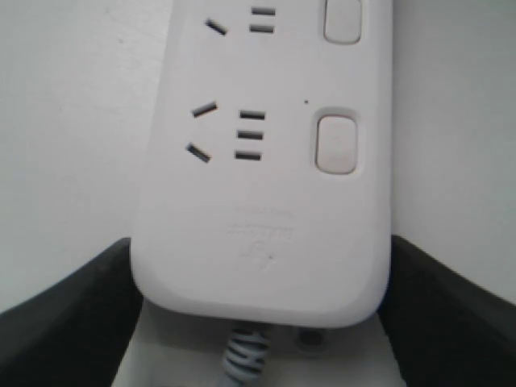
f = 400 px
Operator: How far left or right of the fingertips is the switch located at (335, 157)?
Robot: right by 21 millimetres
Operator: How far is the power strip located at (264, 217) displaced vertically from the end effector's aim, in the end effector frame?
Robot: up by 22 millimetres
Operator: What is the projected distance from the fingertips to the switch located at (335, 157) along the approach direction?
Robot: ~9 millimetres
